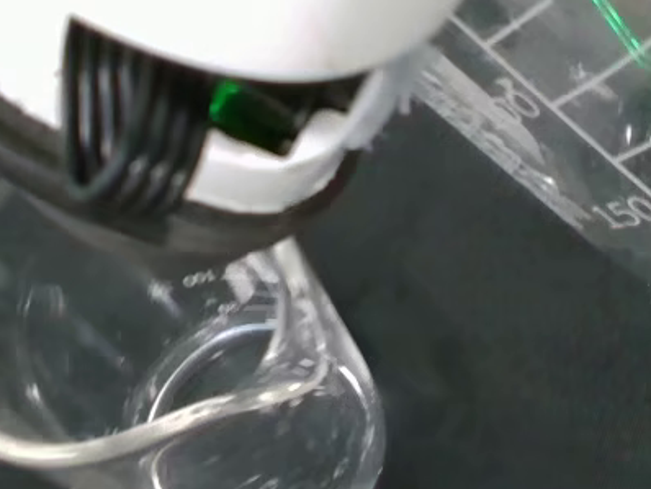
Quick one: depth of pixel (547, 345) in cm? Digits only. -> 25.1
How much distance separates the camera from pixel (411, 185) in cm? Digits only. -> 28.6
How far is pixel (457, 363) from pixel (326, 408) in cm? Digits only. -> 3.6
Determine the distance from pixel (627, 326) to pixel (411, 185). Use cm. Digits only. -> 7.3
